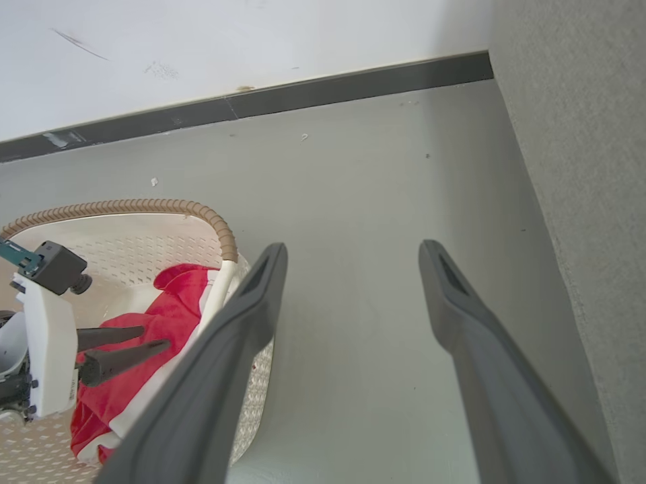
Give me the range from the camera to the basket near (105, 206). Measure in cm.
That's 30.1 cm.
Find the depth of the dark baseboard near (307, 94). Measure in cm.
Maybe 49.3 cm.
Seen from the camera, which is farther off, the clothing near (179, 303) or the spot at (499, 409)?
the clothing near (179, 303)
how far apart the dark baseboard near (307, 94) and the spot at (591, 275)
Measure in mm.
It comes to 427 mm.
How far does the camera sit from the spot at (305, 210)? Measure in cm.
About 43.4 cm from the camera.
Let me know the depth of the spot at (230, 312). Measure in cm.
I'd estimate 8.2 cm.
